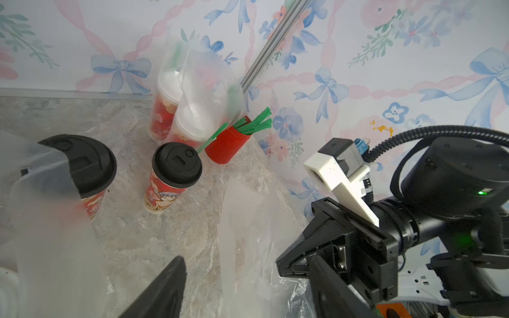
Operator: To start with the leftmost of the two items in the image, which should the arm pick up, the black-lidded cup at (92, 161) or the green straw at (225, 125)? Answer in JSON.
Robot: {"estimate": "the black-lidded cup"}
Operator: To close the gap between the red printed cup at (177, 168) and the black-lidded cup at (92, 161) by moving only the black-lidded cup at (92, 161), which way should the arm slide it in the image, left or right? Answer in JSON.
Robot: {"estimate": "right"}
Operator: With depth measured from the camera, does `depth(the black-lidded cup at (92, 161)) < depth(the green straw at (225, 125))` hold? Answer in JSON.
Robot: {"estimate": "yes"}
